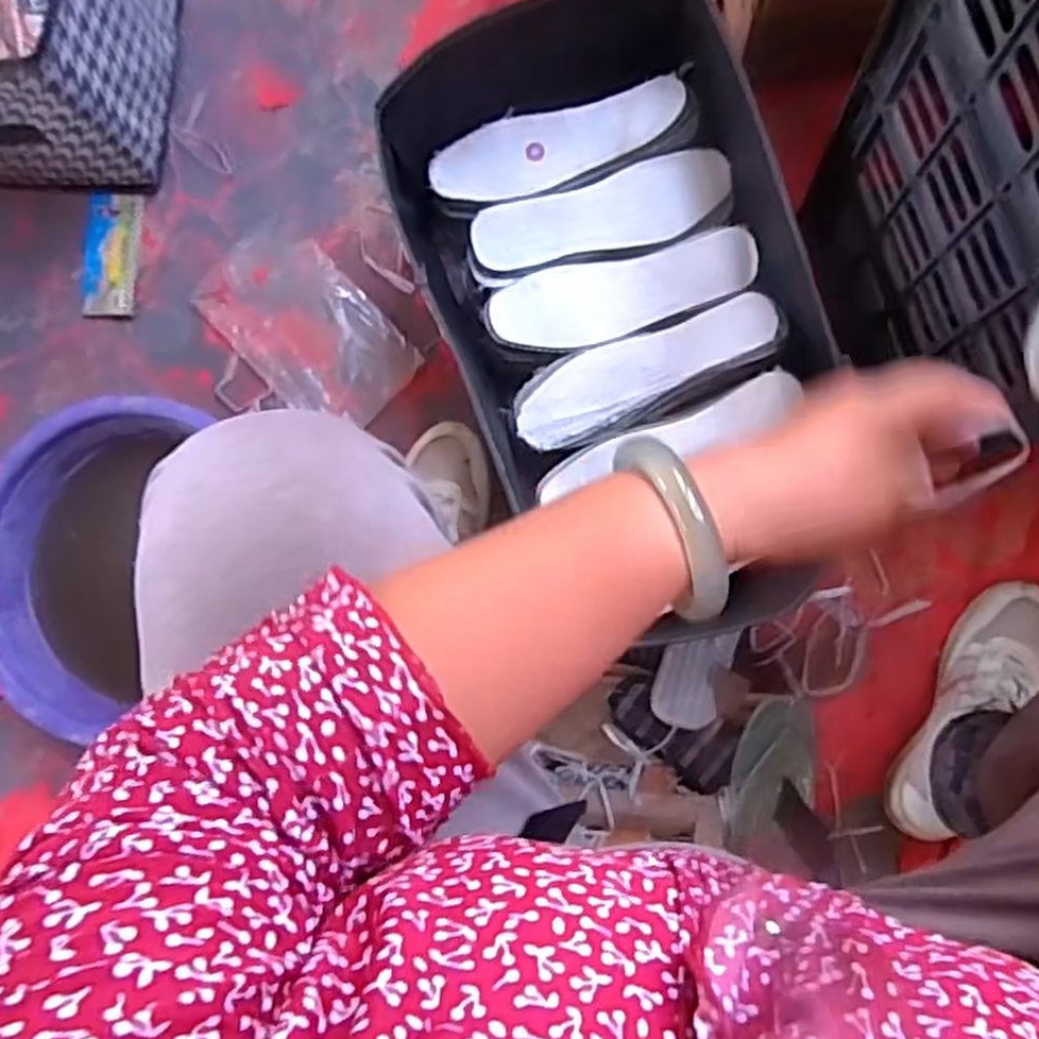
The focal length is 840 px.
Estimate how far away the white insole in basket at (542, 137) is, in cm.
70.6
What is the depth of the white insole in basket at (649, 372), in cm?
68.2
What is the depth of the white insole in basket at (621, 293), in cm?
69.3
